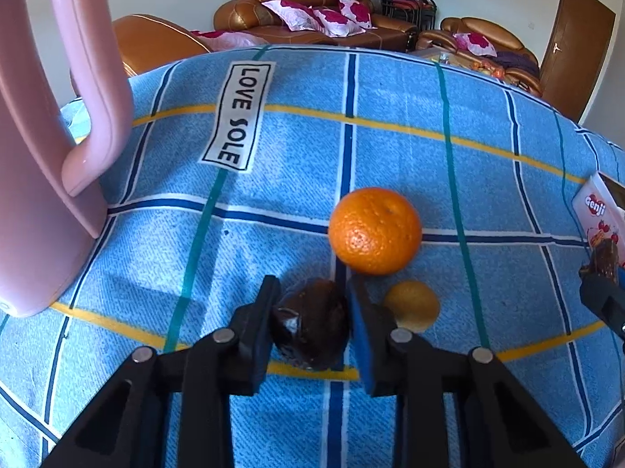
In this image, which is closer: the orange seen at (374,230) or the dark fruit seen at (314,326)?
the dark fruit
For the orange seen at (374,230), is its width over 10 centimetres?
no
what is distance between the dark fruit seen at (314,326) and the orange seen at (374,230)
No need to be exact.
5 centimetres
